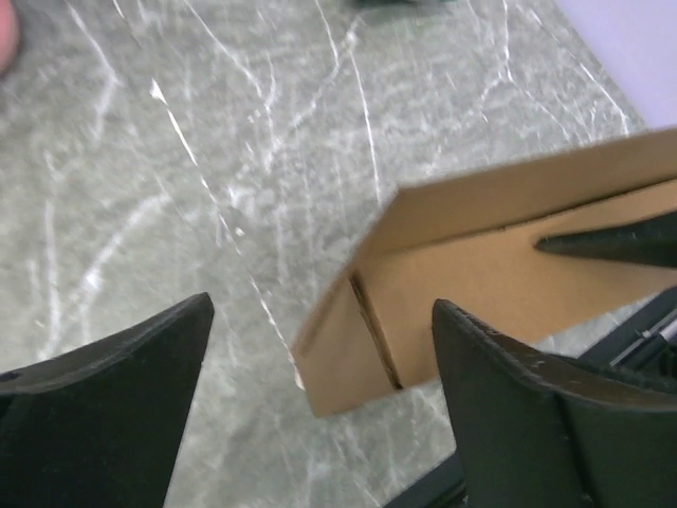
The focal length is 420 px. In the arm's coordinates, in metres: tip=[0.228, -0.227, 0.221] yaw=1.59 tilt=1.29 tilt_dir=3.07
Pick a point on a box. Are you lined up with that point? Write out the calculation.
Box: pixel (452, 238)
Where the gripper would land if it went straight down: (257, 373)
Offset right in the picture ≈ 0.071 m
Offset up in the picture ≈ 0.048 m
Picture right, in the arm's axes = (cos(yaw), sin(yaw)) = (cos(1.59), sin(1.59)) = (-0.019, 1.000)
Picture up, in the arm's axes = (-sin(yaw), cos(yaw)) = (-1.000, -0.019)
Move = offset right * picture right + offset up * picture up = 0.071 * (-0.019, 1.000) + 0.048 * (-1.000, -0.019) = (-0.049, 0.070) m
Target = tip + move = (0.228, -0.227) + (-0.049, 0.070) = (0.179, -0.157) m
Length of the move = sqrt((-0.049)^2 + 0.070^2) = 0.085 m
Lined up (within 0.02 m)? 0.085 >= 0.02, so no
